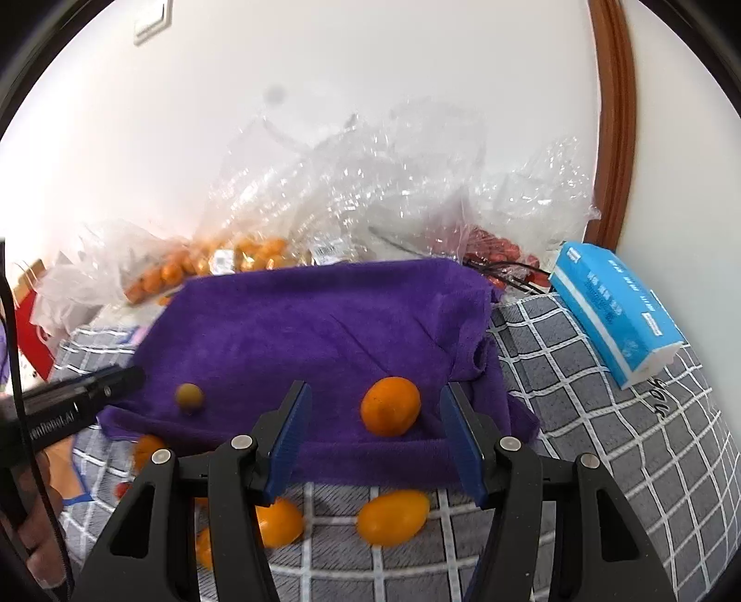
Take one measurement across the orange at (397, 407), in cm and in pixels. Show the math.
Physical size ≈ 3.8 cm
Edges: (360, 407), (421, 407)
Size in pixels = 421 − 360 = 61 px
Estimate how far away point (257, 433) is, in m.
0.076
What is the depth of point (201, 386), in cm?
21.9
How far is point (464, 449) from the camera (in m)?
0.077
